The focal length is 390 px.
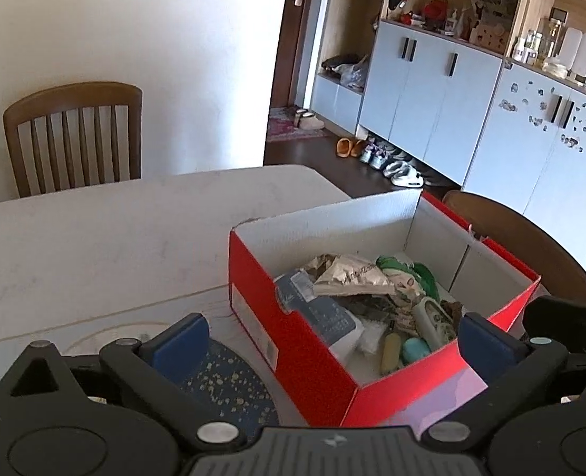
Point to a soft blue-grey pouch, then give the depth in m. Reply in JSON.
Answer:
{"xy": [328, 318], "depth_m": 0.378}

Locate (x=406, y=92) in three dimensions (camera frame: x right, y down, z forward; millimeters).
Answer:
(708, -926, 2311)

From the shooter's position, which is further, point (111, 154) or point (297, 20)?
point (297, 20)

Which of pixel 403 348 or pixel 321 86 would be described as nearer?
pixel 403 348

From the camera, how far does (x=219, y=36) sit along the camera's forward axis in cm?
119.5

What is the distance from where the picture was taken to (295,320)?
0.310m

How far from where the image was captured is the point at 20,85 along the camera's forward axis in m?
0.930

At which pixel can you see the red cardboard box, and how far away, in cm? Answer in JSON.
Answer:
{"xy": [285, 334], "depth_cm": 33.1}

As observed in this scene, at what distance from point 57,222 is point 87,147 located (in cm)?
72.4

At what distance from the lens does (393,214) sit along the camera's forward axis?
0.515 meters

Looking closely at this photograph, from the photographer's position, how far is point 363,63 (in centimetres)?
267.5

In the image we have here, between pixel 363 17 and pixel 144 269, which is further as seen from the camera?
pixel 363 17

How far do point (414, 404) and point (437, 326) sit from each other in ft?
0.297

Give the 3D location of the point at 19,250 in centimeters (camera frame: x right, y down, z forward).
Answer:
(-38.8, 2.3, 46.0)

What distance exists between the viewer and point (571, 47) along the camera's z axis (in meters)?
1.522

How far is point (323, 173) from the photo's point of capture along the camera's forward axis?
249.4 cm

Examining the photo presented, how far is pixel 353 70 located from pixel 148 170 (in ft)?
6.425

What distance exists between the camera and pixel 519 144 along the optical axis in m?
1.745

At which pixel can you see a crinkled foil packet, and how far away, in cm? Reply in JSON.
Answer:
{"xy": [349, 274], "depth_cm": 40.6}

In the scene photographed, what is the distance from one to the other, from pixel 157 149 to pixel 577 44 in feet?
6.875
